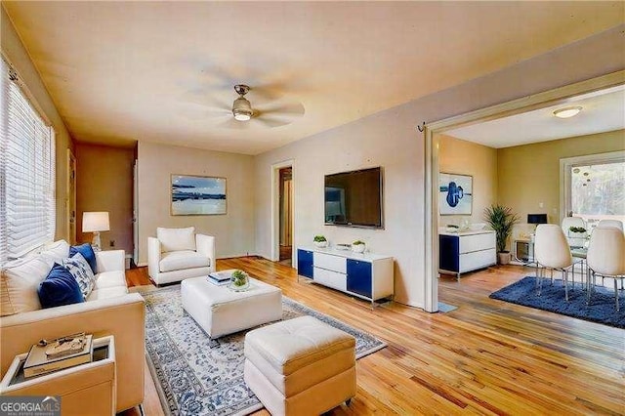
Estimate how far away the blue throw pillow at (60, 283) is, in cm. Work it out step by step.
Endpoints: (37, 293), (82, 293)
True size ≈ 26.2 cm
Apparent size = 82 - 37 = 45 px
Focal length ≈ 290 px
Distance = focal length * true size / apparent size = 290 * 26.2 / 45 = 168.8 cm
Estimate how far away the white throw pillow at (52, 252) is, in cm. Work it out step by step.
Endpoints: (43, 260), (68, 243)
True size ≈ 26.7 cm
Apparent size = sqrt((68 - 43)^2 + (260 - 243)^2) = 30 px
Distance = focal length * true size / apparent size = 290 * 26.7 / 30 = 258.1 cm
